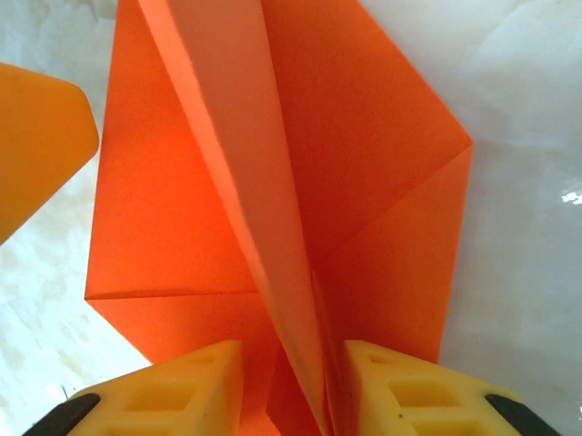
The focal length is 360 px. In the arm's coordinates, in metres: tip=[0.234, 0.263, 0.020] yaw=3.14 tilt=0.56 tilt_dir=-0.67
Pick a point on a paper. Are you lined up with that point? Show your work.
Paper: at (364, 154)
Spot straight below the gripper: (307, 342)
Offset right in the image ≈ 0.016 m
Offset up in the image ≈ 0.051 m
Image right, in the arm's axes = (cos(yaw), sin(yaw)) = (cos(3.14), sin(3.14)) = (-1.000, 0.002)
Image up, in the arm's axes = (-sin(yaw), cos(yaw)) = (-0.002, -1.000)
Move = offset right * image right + offset up * image up = 0.016 * (-1.000, 0.002) + 0.051 * (-0.002, -1.000) = (-0.016, -0.051) m
Goal = tip + move = (0.234, 0.263) + (-0.016, -0.051) = (0.218, 0.212) m
Distance to move = sqrt((-0.016)^2 + (-0.051)^2) = 0.053 m
Lined up (within 0.02 m)? 0.053 >= 0.02, so no
